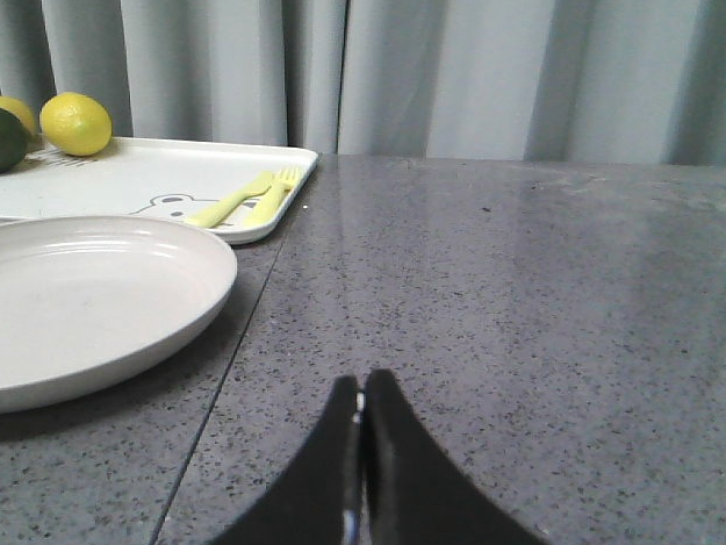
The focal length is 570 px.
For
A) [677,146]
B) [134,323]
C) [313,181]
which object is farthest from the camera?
[677,146]

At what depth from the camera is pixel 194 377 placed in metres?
0.28

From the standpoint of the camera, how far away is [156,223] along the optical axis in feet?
1.28

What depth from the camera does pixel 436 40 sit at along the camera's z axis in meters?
0.67

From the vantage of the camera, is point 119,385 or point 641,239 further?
point 641,239

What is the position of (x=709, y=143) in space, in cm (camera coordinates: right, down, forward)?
(42.9, -16.0, 71.5)

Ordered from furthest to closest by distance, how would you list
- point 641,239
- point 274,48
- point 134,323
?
point 274,48 → point 641,239 → point 134,323

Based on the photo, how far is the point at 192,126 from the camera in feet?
2.39

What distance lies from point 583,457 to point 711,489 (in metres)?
0.05

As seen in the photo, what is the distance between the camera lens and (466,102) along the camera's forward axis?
2.270 feet

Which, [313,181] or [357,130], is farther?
[357,130]

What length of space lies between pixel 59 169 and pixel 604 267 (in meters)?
0.52

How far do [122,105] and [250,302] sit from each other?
0.50 metres

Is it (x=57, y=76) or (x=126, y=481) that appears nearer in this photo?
(x=126, y=481)

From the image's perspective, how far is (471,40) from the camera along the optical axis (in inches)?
25.95

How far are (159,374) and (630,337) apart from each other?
0.25 meters

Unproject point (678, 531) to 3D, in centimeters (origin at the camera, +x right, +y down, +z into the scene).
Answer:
(11.1, 9.1, 20.4)

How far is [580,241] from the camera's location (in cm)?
45.6

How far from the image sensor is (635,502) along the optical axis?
8.48 inches

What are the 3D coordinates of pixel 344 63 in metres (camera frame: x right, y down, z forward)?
(-0.022, -0.245, 0.667)

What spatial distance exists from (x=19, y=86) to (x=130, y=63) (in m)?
0.15

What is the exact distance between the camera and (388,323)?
32.7cm

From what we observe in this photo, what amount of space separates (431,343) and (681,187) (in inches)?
17.37
